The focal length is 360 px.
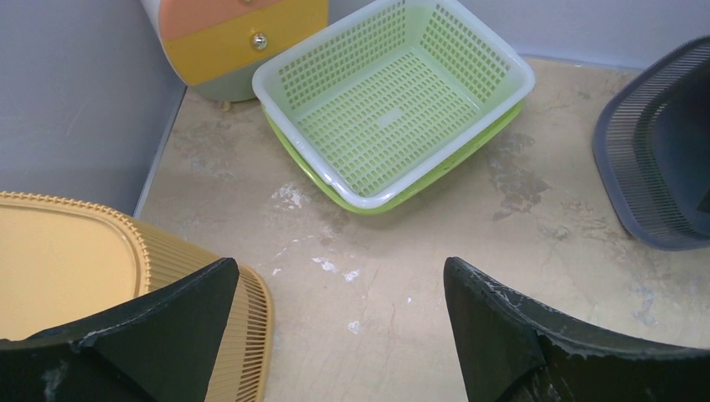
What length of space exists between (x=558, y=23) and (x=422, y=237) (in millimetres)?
460

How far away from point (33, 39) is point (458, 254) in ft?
1.885

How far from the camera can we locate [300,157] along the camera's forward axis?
0.487 metres

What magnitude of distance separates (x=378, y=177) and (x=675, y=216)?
0.478 m

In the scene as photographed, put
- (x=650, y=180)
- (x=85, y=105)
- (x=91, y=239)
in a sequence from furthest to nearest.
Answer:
(x=650, y=180) > (x=85, y=105) > (x=91, y=239)

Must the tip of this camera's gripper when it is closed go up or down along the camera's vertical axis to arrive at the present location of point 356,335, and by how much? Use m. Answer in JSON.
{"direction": "down", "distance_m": 0.152}

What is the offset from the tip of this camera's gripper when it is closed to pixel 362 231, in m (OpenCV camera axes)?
(0.012, 0.016, 0.390)

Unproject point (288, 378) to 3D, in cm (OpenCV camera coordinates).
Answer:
(-9.2, 22.3, 46.3)

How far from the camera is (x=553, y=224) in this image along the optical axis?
1.837 ft

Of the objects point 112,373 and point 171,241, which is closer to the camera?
point 112,373

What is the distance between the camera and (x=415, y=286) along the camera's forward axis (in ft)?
1.685

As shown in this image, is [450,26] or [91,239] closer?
[91,239]

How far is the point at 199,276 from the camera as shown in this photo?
0.374ft

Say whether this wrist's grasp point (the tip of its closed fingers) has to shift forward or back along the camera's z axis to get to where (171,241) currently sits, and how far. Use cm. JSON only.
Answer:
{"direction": "forward", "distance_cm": 11.4}

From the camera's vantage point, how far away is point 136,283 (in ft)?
0.681

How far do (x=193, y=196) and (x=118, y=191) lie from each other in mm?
108

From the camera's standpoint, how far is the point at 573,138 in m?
0.618

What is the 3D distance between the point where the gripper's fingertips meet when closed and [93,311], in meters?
0.157

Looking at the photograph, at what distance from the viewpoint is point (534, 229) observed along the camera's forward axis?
0.555 m

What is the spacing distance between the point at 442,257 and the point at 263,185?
0.292 metres

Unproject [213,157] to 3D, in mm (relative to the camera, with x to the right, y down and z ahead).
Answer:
(-232, -74, 567)

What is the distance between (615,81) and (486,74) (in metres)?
0.293

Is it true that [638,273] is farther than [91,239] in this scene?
Yes

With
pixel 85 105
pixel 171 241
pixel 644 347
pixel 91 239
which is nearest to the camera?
pixel 644 347

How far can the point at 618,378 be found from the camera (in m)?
0.052

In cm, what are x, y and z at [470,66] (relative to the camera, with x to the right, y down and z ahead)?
(18.2, -22.9, 59.3)

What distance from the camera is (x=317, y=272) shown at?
51.4 centimetres
